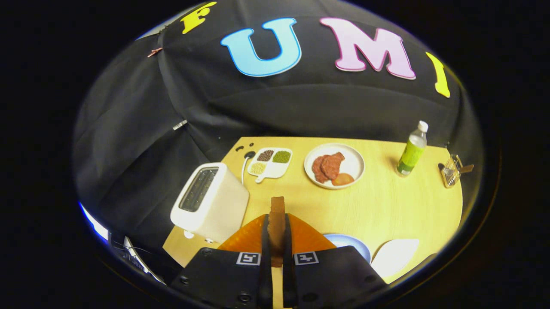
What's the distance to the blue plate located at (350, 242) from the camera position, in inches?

approx. 9.7in

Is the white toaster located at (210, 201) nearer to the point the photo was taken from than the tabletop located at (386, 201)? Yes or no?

yes

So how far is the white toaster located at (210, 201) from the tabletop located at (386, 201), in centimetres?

approx. 46.3cm

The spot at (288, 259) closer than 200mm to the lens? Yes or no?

yes

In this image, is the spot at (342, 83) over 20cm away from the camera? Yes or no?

yes

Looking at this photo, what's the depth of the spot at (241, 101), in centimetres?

approx. 61.1cm

